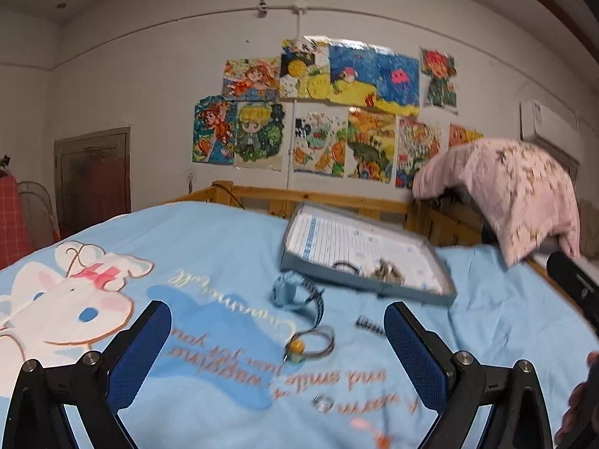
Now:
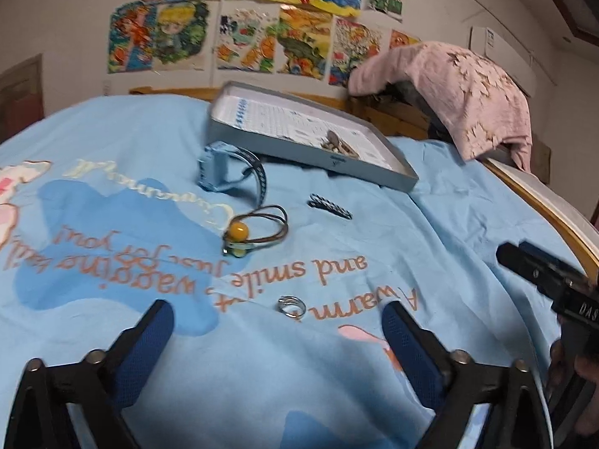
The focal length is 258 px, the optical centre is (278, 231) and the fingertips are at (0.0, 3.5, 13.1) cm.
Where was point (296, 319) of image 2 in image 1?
[324, 411]
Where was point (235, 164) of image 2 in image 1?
[302, 290]
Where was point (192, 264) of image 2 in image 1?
[260, 366]
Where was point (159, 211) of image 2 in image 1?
[240, 322]
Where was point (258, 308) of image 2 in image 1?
[300, 401]
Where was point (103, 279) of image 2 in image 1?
[199, 367]
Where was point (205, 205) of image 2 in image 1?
[274, 322]
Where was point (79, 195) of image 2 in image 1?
[181, 302]
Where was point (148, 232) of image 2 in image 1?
[230, 337]
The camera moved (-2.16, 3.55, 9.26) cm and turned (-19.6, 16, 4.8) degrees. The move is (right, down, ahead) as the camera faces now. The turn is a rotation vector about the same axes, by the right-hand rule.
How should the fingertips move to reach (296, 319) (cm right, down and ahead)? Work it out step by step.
Match in image 1: (324, 411)
Lens distortion: too large to triangulate
Depth: about 17.3 cm
Right of the camera: about 1.3 cm
Down from the camera: about 6.2 cm
Offset = (right, down, depth) - fingertips = (1.3, 6.2, 17.3) - (0.0, 3.5, 13.1) = (1.3, 2.7, 4.2) cm
Between the fingers? no
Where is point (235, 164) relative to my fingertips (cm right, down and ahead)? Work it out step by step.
Match in image 1: (302, 290)
Lens distortion: too large to triangulate
Depth: about 33.7 cm
Right of the camera: about -5.7 cm
Down from the camera: about -9.1 cm
Offset = (right, down, depth) - fingertips = (-5.7, -9.1, 33.7) - (0.0, 3.5, 13.1) = (-5.7, -12.6, 20.6) cm
Between the fingers? no
